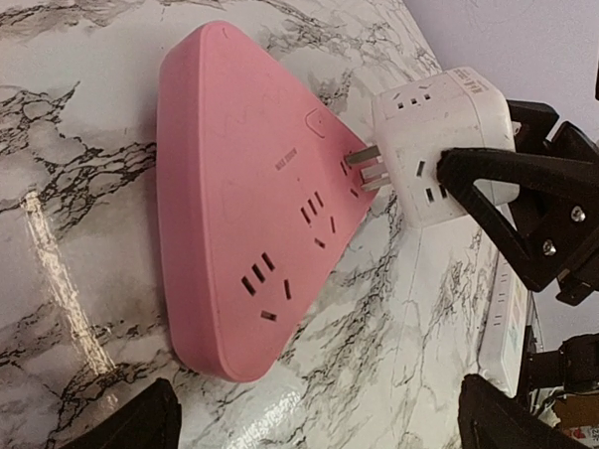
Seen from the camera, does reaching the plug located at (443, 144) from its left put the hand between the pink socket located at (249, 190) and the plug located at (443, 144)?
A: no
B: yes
B
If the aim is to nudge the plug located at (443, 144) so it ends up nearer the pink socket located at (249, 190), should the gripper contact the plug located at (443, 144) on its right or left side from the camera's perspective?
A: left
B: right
B
